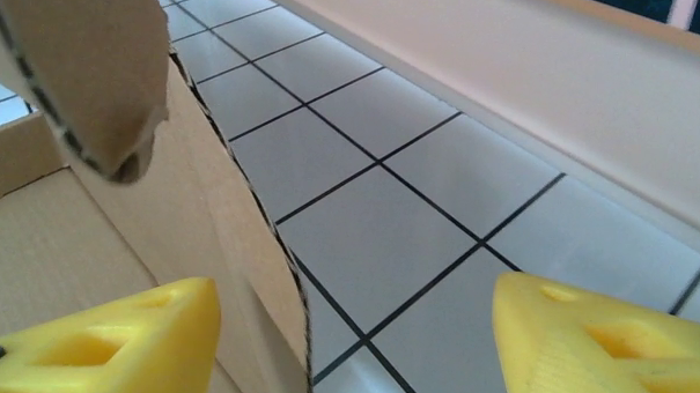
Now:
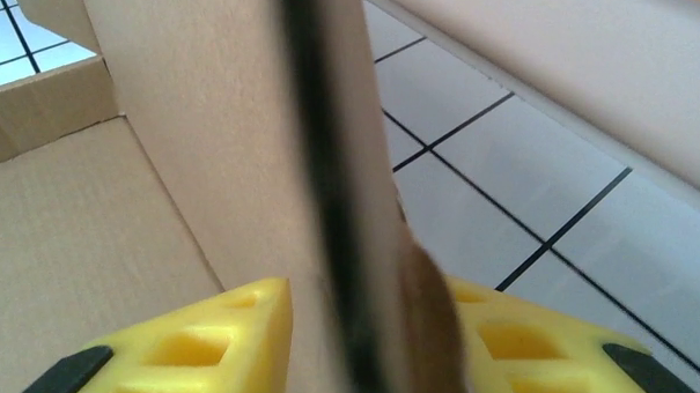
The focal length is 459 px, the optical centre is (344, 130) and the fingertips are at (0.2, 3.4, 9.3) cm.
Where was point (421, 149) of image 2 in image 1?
[372, 163]
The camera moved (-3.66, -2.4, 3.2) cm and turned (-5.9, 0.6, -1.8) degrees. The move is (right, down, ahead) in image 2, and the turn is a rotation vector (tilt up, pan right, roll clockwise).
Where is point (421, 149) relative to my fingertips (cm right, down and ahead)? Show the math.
Match in image 1: (372, 163)
Lens distortion: small
Without the rotation = (372, 163) rotated by (5.9, -0.6, 1.8) degrees = (367, 116)
Parallax in x = 367 − 421 = -54 px
Pixels from centre = 367 − 344 = 23 px
Depth = (focal length × move right − pixels from centre × move ahead) / parallax = (459 × (-3.66) − 23 × 3.2) / (-54) = (-1679.94 − 73.6) / (-54) = -1753.54 / (-54) = 32.5 cm
Right of the camera = (x − centre x) × depth / focal length = (421 − 344) × 32.5 / 459 = 5.5 cm
Down from the camera = (y − centre y) × depth / focal length = (149 − 130) × 32.5 / 459 = 1.3 cm
Offset = (right, down, depth) − fingertips = (5.5, 1.3, 32.5) − (0.2, 3.4, 9.3) = (5.3, -2.1, 23.2) cm
Between the fingers? no
